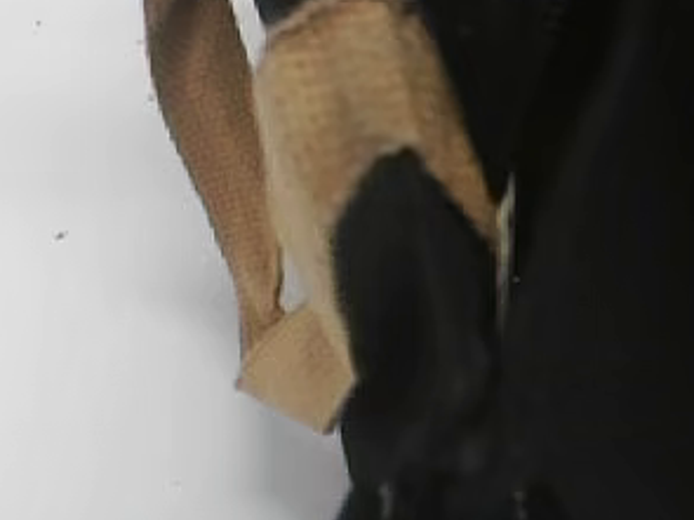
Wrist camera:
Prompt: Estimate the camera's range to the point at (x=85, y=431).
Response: about 33.8 centimeters

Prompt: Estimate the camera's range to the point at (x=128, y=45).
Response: about 42.4 centimeters

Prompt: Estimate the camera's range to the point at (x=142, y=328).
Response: about 35.4 centimeters

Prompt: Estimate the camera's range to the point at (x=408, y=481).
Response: about 10.7 centimeters

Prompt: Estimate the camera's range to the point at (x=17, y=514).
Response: about 32.9 centimeters

